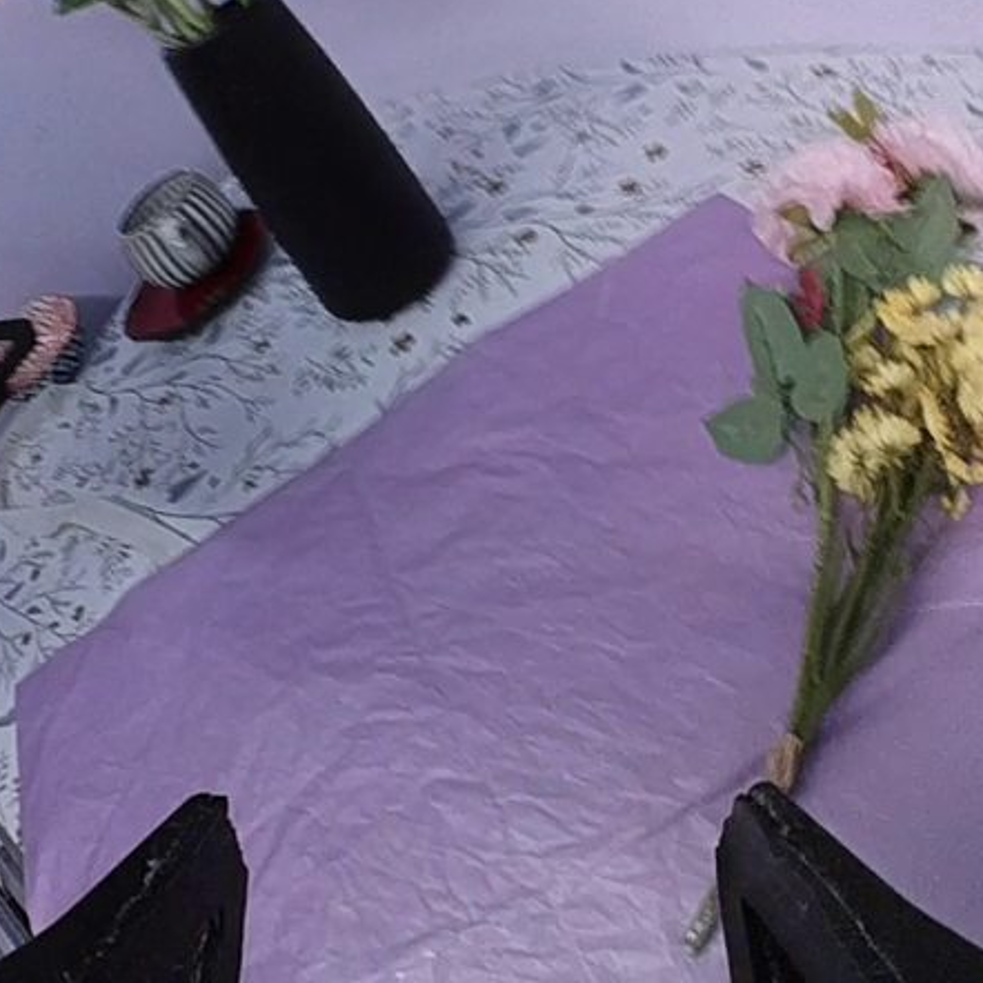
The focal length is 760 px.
Is the black vase left or right of the fingertips from this viewpoint? Answer: left
would the gripper's fingertips end up beyond the black vase after going 30 inches forward? Answer yes or no. Answer: Yes.
